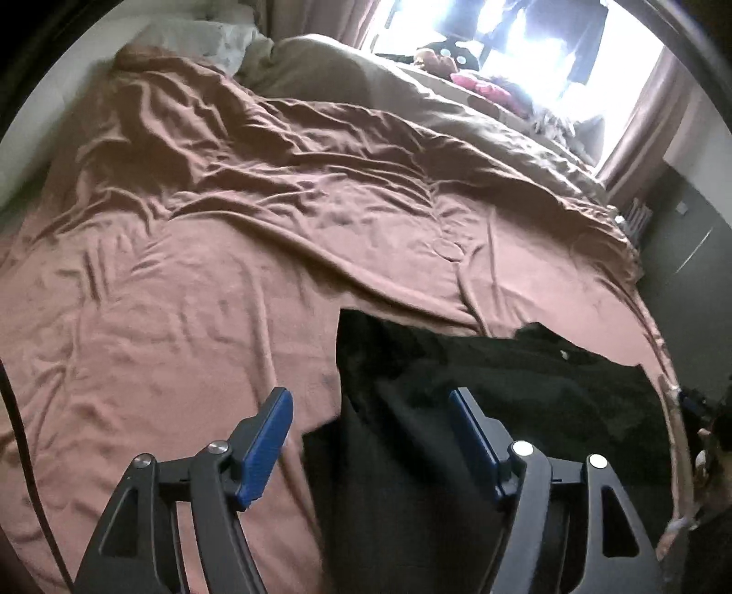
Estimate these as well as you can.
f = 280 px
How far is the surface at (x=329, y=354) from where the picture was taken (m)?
0.241 m
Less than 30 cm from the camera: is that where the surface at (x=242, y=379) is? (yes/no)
yes
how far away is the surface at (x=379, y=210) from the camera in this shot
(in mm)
403 mm
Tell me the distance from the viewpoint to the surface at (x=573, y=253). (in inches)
22.1 in
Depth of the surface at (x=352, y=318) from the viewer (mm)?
258 mm
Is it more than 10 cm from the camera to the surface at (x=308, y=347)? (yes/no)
yes
